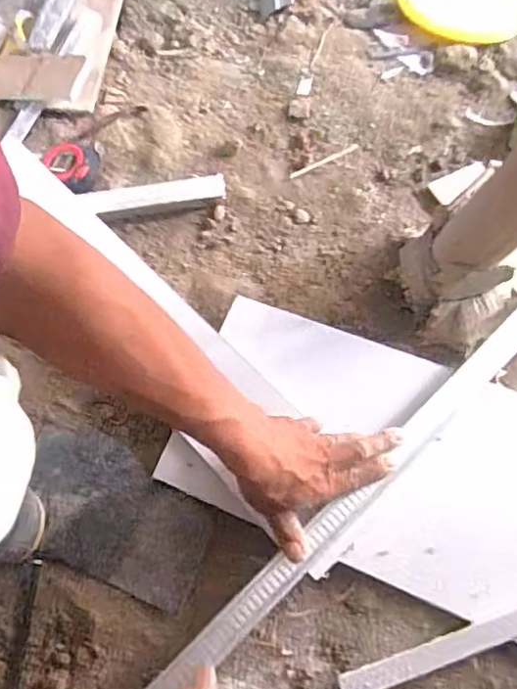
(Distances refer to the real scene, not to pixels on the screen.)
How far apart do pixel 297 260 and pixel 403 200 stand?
6.83 inches

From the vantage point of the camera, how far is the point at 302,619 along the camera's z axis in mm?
530

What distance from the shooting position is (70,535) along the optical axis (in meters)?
0.550

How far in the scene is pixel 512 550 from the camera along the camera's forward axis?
1.801 ft

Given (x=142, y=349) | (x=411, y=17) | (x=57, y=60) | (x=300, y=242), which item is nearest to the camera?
(x=142, y=349)

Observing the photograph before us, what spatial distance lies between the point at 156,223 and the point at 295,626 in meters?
0.475

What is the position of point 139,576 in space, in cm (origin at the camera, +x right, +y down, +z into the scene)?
(-11.3, 21.6, 53.6)

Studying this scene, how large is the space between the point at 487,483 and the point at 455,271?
206 mm

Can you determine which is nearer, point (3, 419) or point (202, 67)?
point (3, 419)

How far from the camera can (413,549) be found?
0.544 meters

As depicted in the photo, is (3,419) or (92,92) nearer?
(3,419)

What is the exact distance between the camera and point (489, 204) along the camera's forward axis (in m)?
0.540

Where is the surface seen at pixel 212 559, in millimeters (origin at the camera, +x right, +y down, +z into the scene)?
(-45, 199, 541)

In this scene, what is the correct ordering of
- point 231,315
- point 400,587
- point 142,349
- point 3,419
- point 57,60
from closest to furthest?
point 3,419 < point 142,349 < point 400,587 < point 231,315 < point 57,60

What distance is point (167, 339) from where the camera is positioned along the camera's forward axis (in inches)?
13.41

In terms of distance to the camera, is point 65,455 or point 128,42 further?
point 128,42

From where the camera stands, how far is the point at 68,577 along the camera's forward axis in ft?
1.764

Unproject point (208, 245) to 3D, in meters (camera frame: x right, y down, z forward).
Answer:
(-0.066, -0.124, 0.705)

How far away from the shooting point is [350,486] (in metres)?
0.525

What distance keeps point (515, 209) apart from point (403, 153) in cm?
30.2

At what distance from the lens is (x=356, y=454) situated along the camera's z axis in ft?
1.717

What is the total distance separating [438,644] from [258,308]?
13.78 inches

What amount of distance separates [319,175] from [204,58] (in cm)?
29.4
